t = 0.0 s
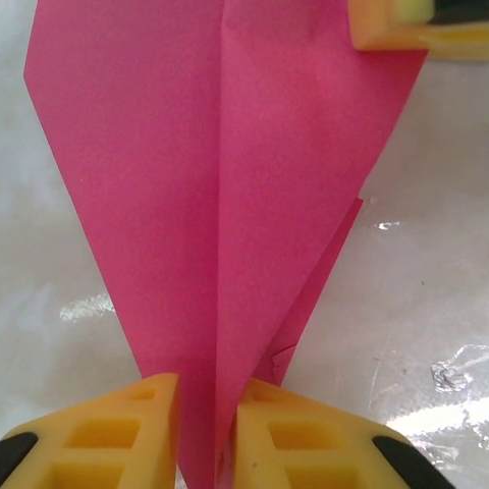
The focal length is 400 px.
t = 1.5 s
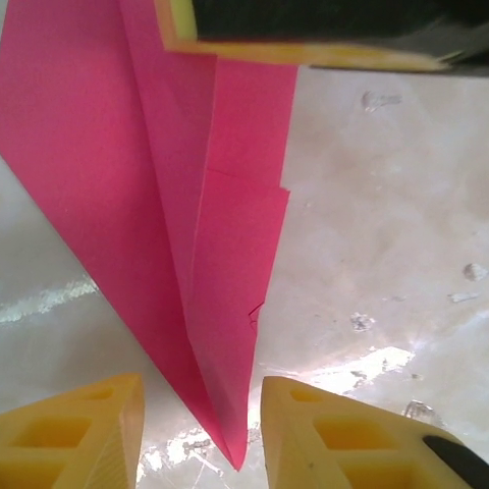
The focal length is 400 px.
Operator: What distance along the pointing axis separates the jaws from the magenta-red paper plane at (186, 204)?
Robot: ~56 mm
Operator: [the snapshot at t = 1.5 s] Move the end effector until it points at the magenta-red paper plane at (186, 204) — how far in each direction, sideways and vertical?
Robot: 6 mm to the left / 27 mm up
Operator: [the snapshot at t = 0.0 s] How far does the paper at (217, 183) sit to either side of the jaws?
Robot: 3 mm to the right
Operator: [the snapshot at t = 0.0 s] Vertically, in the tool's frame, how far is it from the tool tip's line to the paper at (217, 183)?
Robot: 43 mm up
